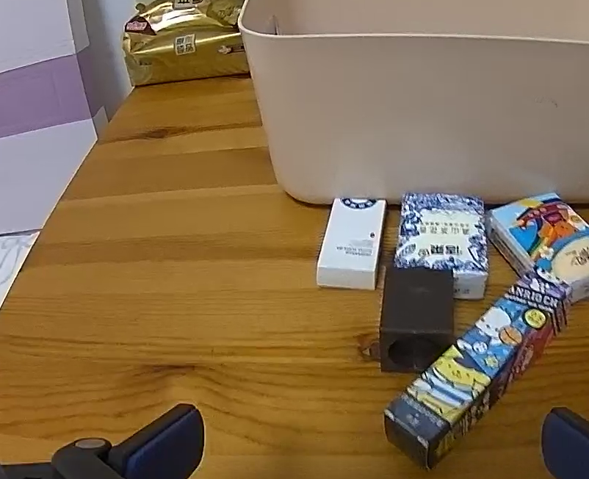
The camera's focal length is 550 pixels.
closer to viewer the spot at (93, 226) vs the spot at (401, 78) = The spot at (401, 78).
distant one of the spot at (557, 212), the spot at (421, 395) = The spot at (557, 212).
farther from lens, the spot at (31, 225) or the spot at (200, 176) = The spot at (31, 225).
